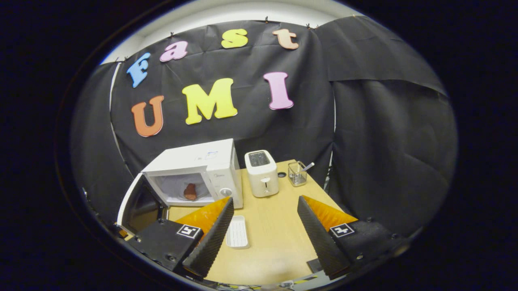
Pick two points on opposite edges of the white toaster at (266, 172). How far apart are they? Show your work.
Real size ≈ 11.9 cm
Edge pixels: (248, 176), (277, 170)
Size in pixels = √((277 − 248)² + (176 − 170)²) = 30 px
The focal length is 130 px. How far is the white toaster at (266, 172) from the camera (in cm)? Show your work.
Depth = focal length × real size / size in pixels = 130 × 11.9 / 30 = 51.6 cm
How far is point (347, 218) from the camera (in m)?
0.07
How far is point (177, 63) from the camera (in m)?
0.57
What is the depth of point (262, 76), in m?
0.76
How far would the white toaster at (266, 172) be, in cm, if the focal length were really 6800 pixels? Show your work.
Depth = focal length × real size / size in pixels = 6800 × 11.9 / 30 = 2697.3 cm
